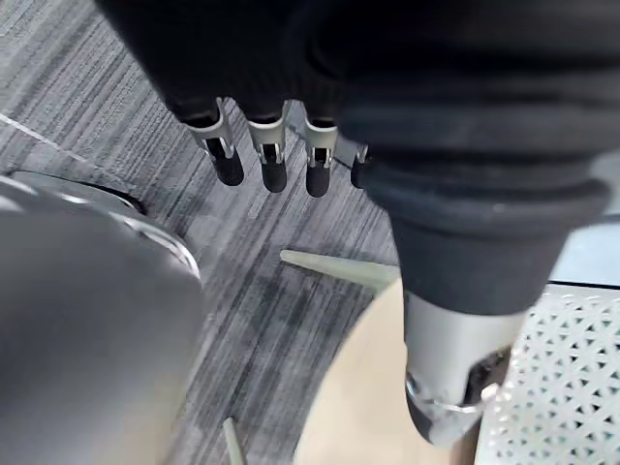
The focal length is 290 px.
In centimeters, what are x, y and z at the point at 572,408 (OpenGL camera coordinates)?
(16.7, -10.9, -19.0)

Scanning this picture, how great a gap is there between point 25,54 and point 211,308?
0.522m

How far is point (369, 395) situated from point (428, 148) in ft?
0.653

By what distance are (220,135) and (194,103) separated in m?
0.046

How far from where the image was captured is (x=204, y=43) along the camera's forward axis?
0.061m

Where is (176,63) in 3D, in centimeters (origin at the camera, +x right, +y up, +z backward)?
(-3.3, 4.2, -6.9)

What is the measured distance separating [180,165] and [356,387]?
505 mm

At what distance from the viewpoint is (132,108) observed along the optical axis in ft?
1.699

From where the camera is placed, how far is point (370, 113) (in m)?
0.055

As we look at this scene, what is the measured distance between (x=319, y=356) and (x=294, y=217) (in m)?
0.308

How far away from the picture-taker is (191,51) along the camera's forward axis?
6.4 cm

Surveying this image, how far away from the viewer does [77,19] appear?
492mm

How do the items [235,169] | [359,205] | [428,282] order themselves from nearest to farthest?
1. [428,282]
2. [235,169]
3. [359,205]

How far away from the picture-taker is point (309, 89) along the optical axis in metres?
0.068

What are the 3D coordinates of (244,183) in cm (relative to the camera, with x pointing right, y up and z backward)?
(-14.8, 11.7, -58.9)

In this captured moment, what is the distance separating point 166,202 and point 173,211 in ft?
0.065

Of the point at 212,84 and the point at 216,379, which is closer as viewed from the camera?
the point at 212,84

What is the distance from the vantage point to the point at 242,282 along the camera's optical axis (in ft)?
1.914

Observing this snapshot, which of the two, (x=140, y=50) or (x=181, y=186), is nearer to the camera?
(x=140, y=50)

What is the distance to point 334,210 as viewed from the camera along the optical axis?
661 mm

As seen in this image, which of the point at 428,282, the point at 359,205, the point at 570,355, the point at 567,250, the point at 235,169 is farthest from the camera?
the point at 359,205

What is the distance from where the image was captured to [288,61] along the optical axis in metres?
0.060

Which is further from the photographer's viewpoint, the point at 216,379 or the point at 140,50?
the point at 216,379
